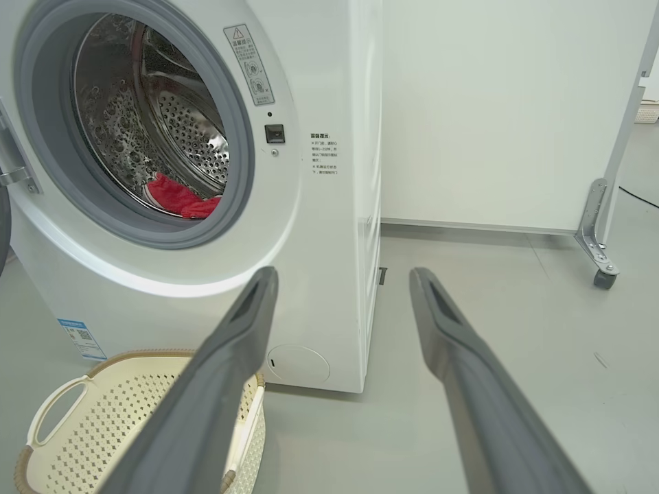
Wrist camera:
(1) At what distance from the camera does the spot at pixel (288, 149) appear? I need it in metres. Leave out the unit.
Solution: 0.377
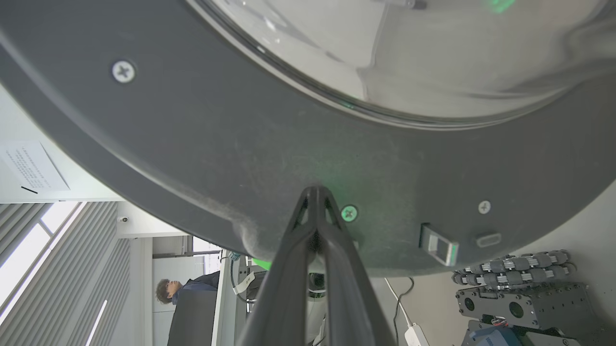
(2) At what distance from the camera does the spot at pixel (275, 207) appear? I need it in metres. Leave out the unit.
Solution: 0.127
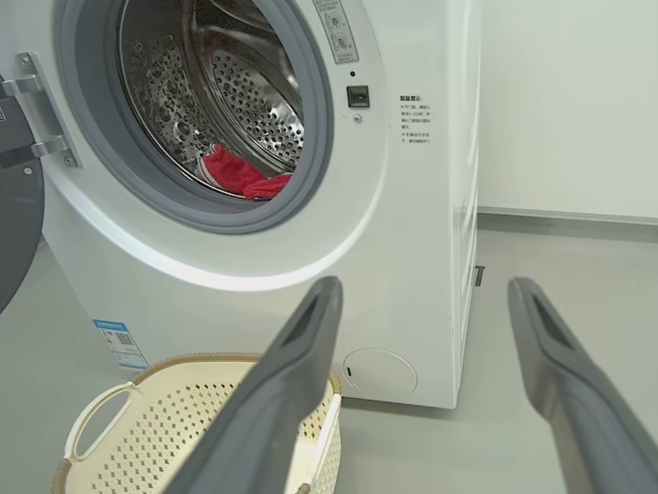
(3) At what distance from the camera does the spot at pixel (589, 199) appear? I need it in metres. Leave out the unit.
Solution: 0.887
